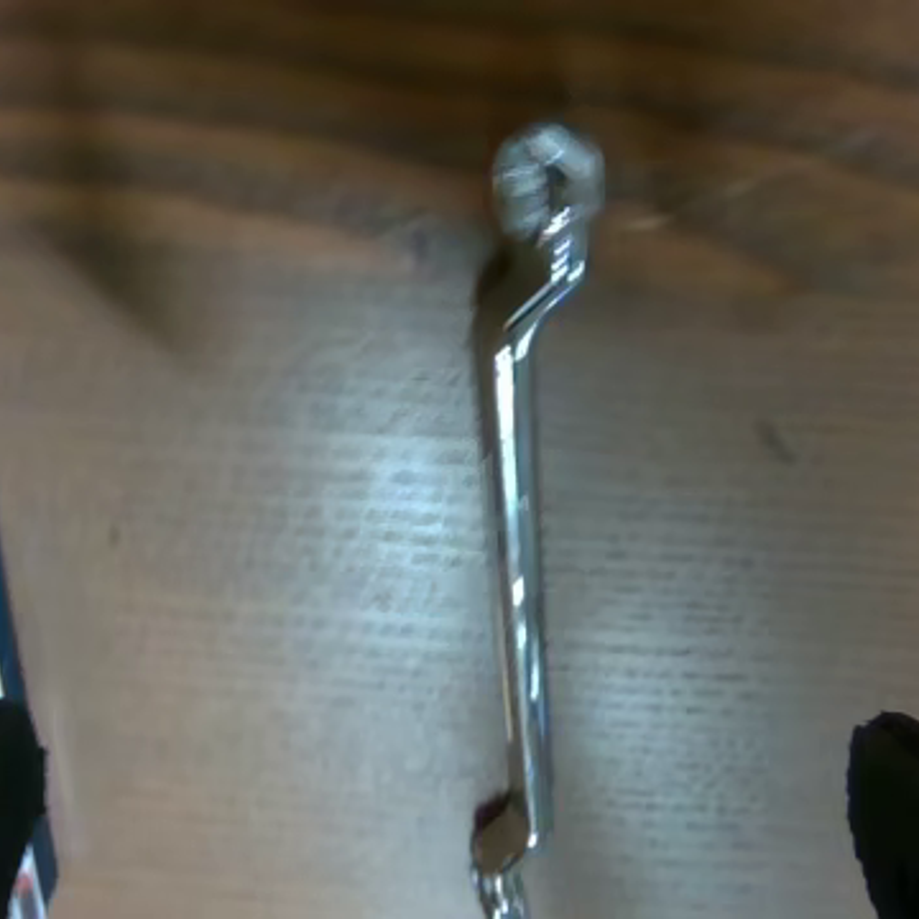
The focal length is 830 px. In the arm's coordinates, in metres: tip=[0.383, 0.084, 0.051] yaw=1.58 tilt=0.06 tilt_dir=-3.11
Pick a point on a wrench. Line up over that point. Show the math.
Wrench: at (516, 511)
Going straight down, the gripper lands at: (444, 514)
Gap right in the picture ~ 0.013 m
Gap up in the picture ~ 0.001 m
Picture right, in the arm's axes = (cos(yaw), sin(yaw)) = (cos(1.58), sin(1.58)) = (-0.009, 1.000)
Picture up, in the arm's axes = (-sin(yaw), cos(yaw)) = (-1.000, -0.009)
Move = gap right * picture right + gap up * picture up = 0.013 * (-0.009, 1.000) + 0.001 * (-1.000, -0.009) = (-0.001, 0.013) m
New position = tip + move = (0.383, 0.084) + (-0.001, 0.013) = (0.382, 0.097) m
Distance to move = sqrt((-0.001)**2 + 0.013**2) = 0.013 m
Lined up before the move (within 0.02 m)? 0.013 < 0.02, so yes
